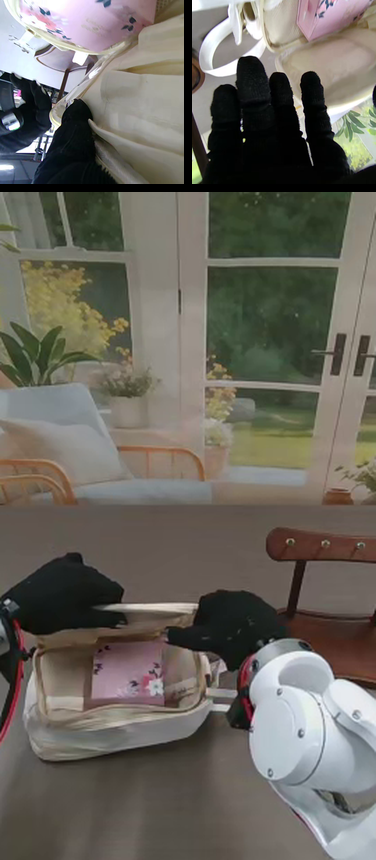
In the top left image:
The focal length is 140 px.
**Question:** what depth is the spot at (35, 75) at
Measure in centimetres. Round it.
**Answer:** 68 centimetres, roughly.

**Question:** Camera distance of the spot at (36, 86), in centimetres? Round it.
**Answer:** Around 25 centimetres.

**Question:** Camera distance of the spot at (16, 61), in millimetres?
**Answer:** Roughly 562 millimetres.

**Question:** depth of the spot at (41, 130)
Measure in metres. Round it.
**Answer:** 0.22 metres, roughly.

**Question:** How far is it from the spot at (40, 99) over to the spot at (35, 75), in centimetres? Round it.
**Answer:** I get 48 centimetres.

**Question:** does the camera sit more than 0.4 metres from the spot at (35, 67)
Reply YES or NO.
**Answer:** YES

